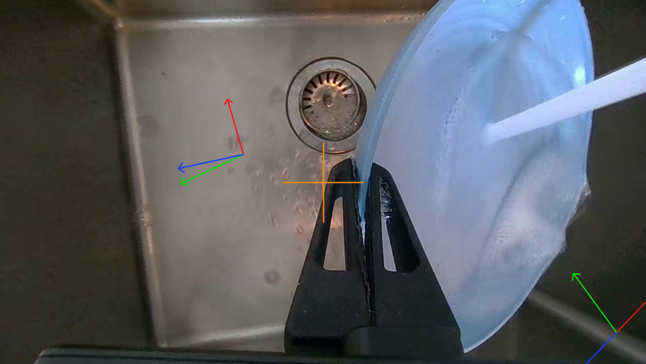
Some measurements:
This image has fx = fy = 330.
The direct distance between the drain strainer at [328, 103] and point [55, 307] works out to 12.6 inches.
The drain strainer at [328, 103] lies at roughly 15.7 inches from the camera.
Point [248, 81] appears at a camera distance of 14.9 inches.
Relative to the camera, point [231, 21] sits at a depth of 14.5 inches.
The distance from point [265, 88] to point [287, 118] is 1.7 inches.
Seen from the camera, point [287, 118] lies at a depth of 15.4 inches.
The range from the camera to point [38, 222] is 8.7 inches.
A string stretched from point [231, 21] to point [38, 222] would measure 10.7 inches.
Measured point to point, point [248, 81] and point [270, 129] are 2.3 inches apart.
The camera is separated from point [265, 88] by 15.1 inches.
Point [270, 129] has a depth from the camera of 15.3 inches.
